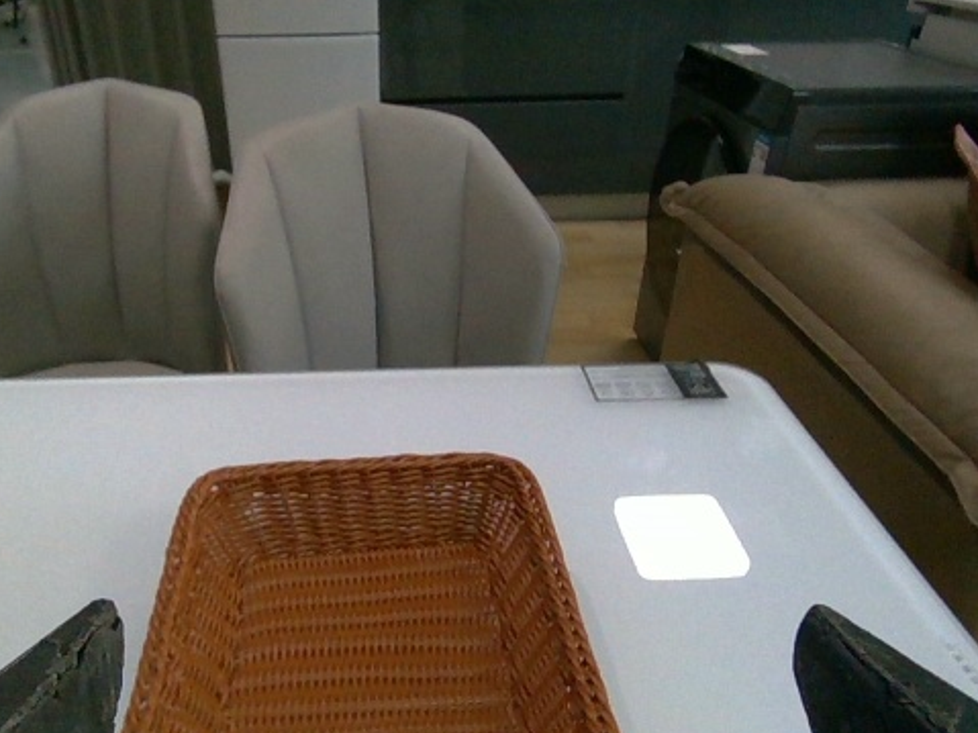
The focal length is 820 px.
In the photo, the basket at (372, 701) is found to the left of the gripper.
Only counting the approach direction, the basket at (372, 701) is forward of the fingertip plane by 266 mm.
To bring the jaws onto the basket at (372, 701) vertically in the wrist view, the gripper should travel 305 mm down.
